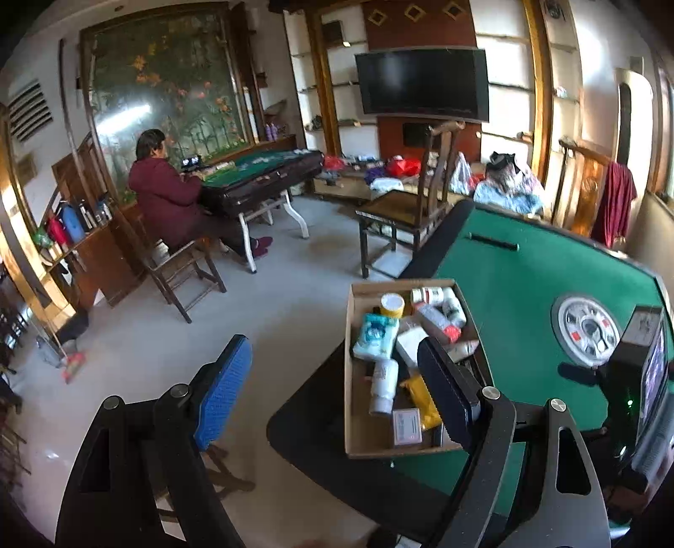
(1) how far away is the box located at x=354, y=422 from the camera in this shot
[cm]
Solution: 30.0 centimetres
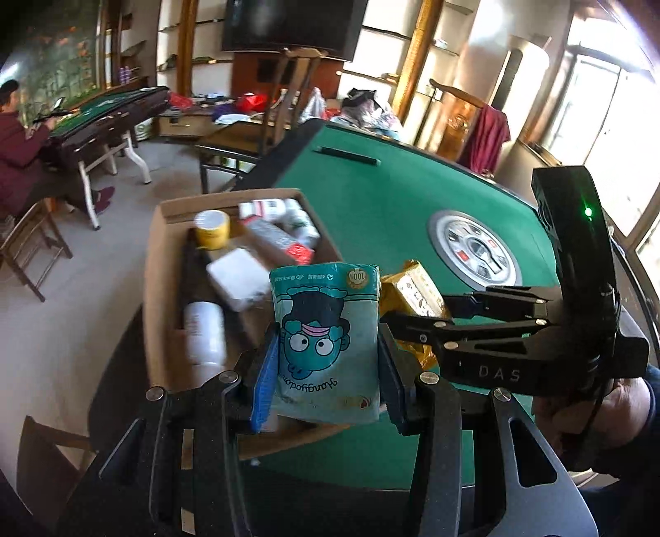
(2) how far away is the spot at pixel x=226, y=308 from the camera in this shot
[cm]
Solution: 23.0 centimetres
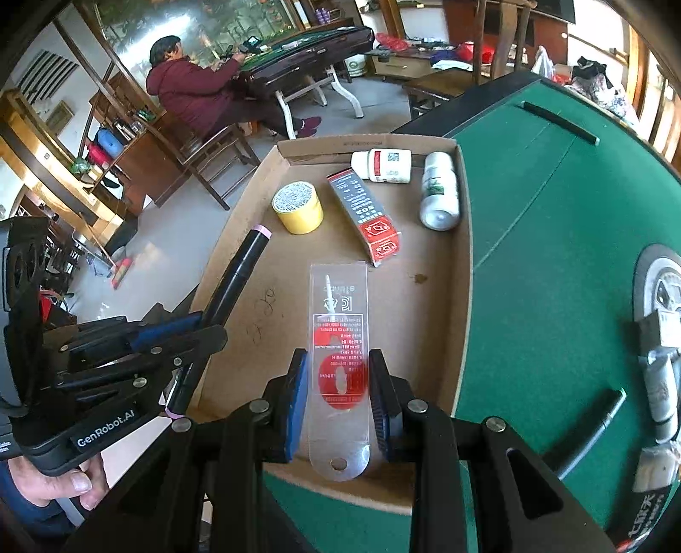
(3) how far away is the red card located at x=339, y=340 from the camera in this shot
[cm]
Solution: 11.9 centimetres
